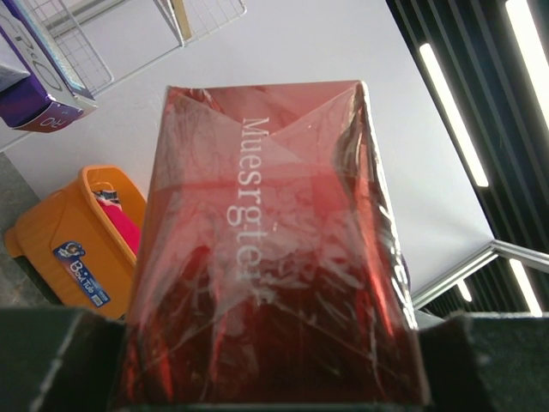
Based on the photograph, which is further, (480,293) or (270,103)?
(480,293)

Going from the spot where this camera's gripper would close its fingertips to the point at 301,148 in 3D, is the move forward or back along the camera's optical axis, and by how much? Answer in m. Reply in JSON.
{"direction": "back", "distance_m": 0.064}

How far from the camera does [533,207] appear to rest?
233.5 cm

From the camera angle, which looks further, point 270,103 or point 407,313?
point 270,103

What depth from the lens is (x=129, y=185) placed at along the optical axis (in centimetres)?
77.5

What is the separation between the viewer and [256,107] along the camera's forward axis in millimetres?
95

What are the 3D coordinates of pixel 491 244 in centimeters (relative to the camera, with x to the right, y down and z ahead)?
(63.1, 11.0, 98.9)

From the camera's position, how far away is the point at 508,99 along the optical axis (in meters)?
2.119

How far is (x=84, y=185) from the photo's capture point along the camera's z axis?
53.2cm

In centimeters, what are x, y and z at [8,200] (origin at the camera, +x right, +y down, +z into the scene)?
(-49.9, -1.2, 61.1)

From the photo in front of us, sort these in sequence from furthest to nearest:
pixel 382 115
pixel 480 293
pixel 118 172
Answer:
pixel 480 293, pixel 382 115, pixel 118 172

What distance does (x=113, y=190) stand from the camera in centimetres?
76.2

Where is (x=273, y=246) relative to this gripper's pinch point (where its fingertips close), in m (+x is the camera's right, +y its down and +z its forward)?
(0.000, -0.010, -0.078)

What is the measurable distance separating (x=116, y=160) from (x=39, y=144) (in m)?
0.158

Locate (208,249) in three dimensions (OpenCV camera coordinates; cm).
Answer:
(-1.5, 0.9, 7.2)

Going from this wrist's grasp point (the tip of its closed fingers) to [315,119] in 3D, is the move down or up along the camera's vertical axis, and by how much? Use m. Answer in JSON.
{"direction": "up", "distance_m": 0.042}

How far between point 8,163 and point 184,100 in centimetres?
78.4

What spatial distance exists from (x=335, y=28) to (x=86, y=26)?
566 millimetres

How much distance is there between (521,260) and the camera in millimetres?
900

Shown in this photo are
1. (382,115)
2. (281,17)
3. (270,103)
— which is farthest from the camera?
(382,115)

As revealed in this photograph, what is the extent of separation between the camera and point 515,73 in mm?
2000

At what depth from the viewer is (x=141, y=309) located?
0.068 metres

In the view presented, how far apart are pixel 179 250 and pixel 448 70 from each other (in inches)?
112.39

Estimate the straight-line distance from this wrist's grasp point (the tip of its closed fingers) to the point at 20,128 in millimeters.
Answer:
230

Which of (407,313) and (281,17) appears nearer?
(407,313)

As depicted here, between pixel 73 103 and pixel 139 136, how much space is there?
0.522 meters

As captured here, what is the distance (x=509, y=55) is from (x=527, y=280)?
72.20 inches
